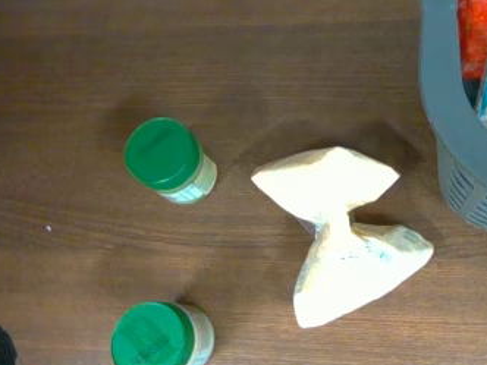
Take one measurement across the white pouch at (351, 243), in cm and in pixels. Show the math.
True span ≈ 14.6 cm
Edge pixels: (320, 149), (370, 301)
Span in the image = √((370 - 320)² + (301 - 149)²) = 160 px
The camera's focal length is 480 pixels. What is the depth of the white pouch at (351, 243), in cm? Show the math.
Depth = focal length × true span / span in the image = 480 × 14.6 / 160 = 43.8 cm
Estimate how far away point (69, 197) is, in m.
0.537
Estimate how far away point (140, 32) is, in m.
0.590
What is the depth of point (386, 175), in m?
0.454
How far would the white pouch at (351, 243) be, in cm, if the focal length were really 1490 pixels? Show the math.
Depth = focal length × true span / span in the image = 1490 × 14.6 / 160 = 136.0 cm
